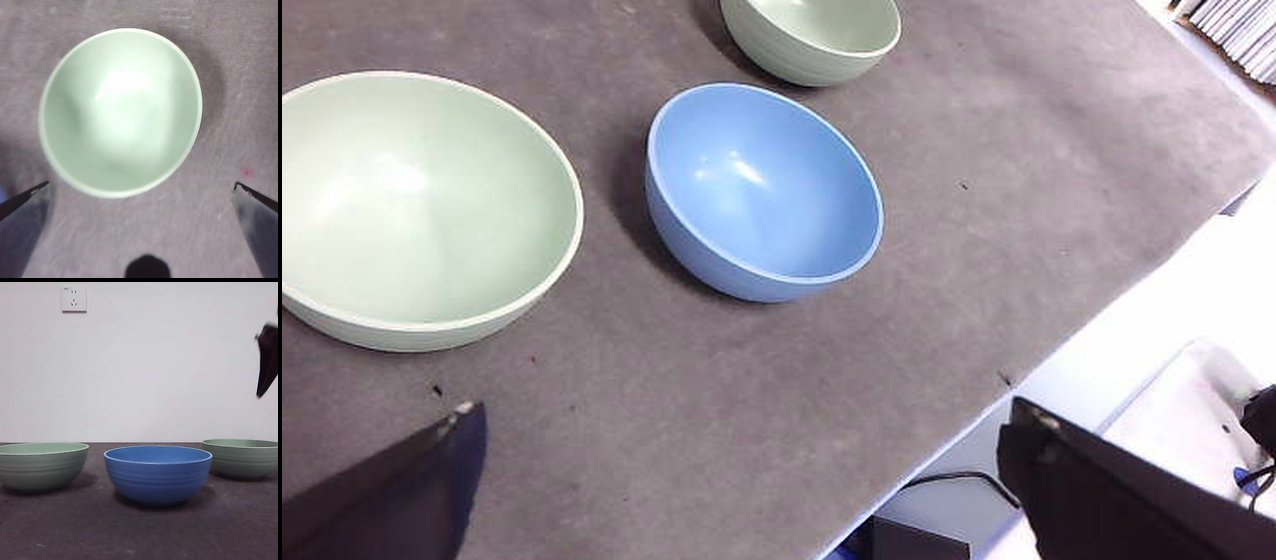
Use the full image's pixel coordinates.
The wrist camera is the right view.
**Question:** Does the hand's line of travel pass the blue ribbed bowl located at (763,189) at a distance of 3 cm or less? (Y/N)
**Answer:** N

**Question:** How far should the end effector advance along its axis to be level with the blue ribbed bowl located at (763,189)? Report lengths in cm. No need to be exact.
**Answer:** 35 cm.

